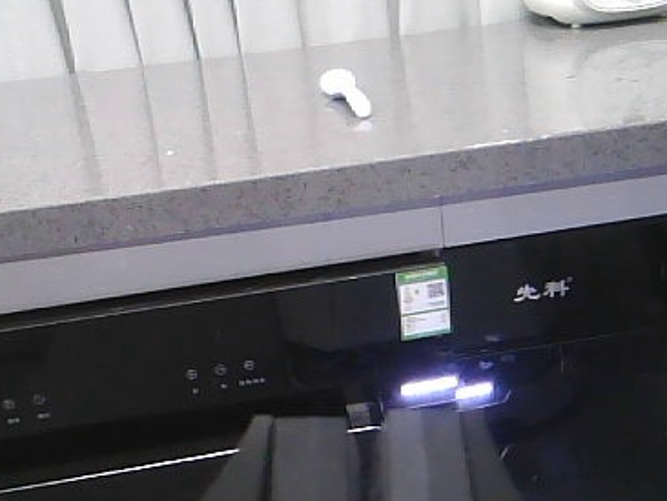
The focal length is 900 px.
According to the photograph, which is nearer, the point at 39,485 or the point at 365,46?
the point at 39,485

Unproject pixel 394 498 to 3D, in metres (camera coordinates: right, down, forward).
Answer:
(0.006, 0.025, 0.092)

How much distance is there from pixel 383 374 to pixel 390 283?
8.8 centimetres

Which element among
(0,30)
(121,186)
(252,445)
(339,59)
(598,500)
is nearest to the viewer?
(252,445)

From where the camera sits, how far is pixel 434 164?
736mm

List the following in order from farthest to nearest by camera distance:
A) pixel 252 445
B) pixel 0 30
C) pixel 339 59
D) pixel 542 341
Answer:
pixel 0 30 → pixel 339 59 → pixel 542 341 → pixel 252 445

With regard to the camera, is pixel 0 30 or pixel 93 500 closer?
pixel 93 500

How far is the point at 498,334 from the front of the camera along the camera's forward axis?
809 millimetres

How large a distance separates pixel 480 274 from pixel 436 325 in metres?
0.059

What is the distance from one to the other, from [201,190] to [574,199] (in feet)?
1.036

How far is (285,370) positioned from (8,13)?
77.6 centimetres

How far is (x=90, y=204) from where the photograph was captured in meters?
0.720

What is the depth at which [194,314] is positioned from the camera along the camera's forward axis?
0.760 m

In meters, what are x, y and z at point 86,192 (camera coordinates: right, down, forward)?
(-0.200, -0.047, 0.741)

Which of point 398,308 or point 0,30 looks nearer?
point 398,308

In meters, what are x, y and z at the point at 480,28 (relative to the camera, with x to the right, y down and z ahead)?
(0.211, -0.319, 1.287)

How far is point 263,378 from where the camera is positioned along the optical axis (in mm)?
788

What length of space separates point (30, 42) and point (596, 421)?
0.932m

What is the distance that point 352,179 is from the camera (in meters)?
0.734

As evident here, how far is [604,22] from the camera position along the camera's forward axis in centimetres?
118.2

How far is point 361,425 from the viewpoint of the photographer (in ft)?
2.581

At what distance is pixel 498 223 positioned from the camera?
769 mm

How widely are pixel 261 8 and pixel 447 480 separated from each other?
1.264m
